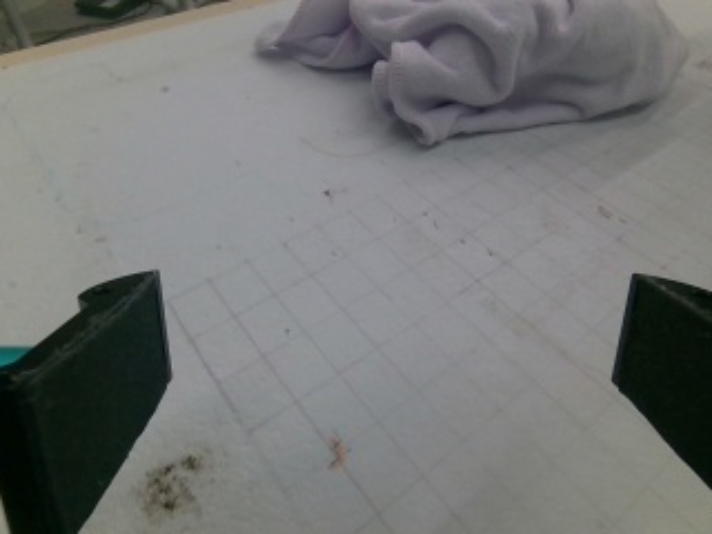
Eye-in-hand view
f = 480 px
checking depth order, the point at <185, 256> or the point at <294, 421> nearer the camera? The point at <294, 421>.
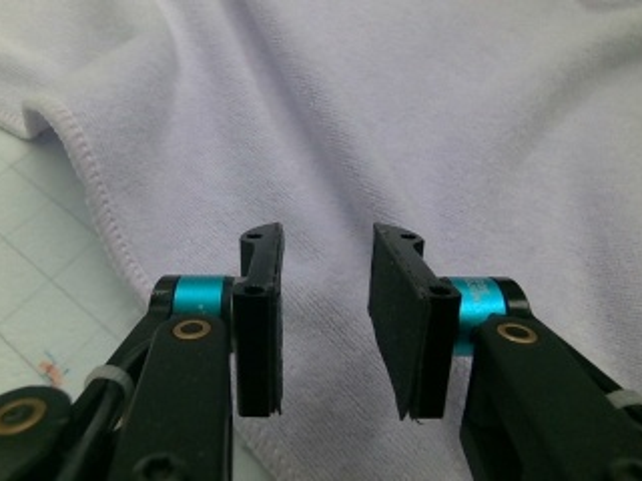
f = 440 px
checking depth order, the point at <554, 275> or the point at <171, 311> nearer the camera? The point at <171, 311>.
